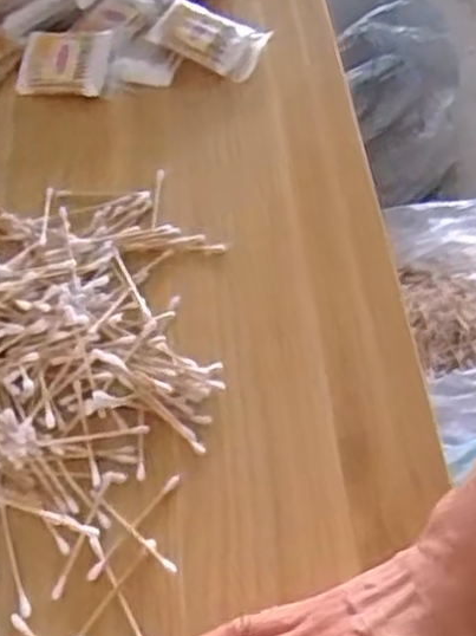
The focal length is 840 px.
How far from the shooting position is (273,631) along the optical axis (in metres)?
0.413

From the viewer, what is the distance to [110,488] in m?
0.515

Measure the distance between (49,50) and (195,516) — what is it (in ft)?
1.484

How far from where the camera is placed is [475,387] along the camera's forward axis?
788 millimetres

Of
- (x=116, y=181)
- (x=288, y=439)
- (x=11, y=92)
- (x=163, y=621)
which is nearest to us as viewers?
(x=163, y=621)

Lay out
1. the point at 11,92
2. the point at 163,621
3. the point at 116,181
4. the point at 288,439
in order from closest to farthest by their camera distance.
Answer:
1. the point at 163,621
2. the point at 288,439
3. the point at 116,181
4. the point at 11,92

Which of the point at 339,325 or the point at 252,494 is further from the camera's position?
the point at 339,325

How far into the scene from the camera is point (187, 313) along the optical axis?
1.920 feet

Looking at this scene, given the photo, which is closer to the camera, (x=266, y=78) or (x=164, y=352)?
(x=164, y=352)

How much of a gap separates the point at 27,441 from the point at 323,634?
21.7cm

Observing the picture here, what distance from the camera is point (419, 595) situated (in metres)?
0.395

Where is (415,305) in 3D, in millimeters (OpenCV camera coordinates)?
(224, -18, 1069)

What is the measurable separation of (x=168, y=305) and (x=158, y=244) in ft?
0.204

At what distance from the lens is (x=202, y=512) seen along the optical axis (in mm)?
500

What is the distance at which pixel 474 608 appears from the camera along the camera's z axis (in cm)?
38.2

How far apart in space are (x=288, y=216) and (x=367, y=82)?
70.3 cm

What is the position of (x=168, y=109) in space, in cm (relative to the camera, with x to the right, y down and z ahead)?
(-6.1, -18.4, 72.6)

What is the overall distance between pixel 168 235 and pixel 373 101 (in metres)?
0.737

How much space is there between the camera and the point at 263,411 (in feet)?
1.754

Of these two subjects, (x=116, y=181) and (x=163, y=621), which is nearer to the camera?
(x=163, y=621)

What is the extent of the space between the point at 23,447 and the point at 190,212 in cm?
22.4

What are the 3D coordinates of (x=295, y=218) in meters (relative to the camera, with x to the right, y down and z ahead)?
(0.043, -0.076, 0.628)

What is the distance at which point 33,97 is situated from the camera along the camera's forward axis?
74.9 cm
